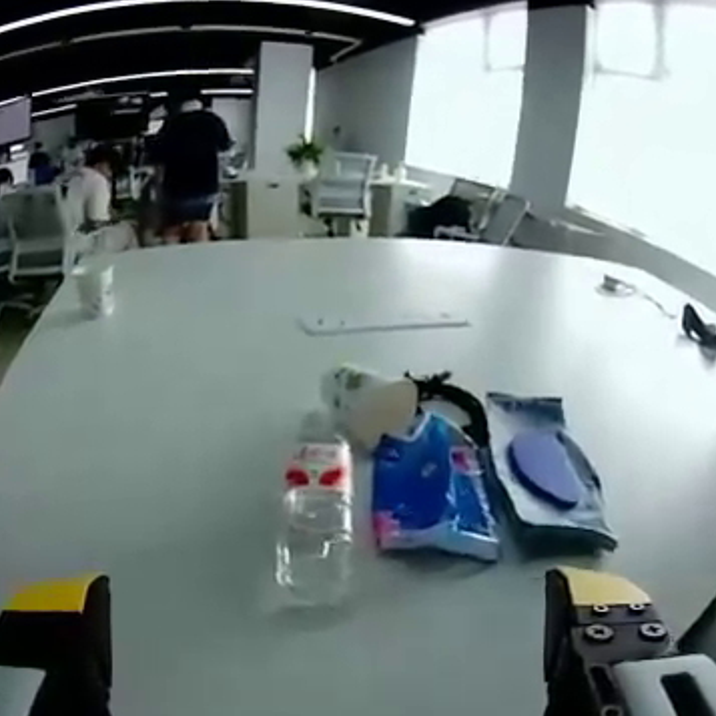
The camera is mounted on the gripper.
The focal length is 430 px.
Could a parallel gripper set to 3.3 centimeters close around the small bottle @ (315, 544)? no
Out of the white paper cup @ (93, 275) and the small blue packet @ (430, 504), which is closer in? the small blue packet
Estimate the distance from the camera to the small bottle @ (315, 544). 25.9 centimeters
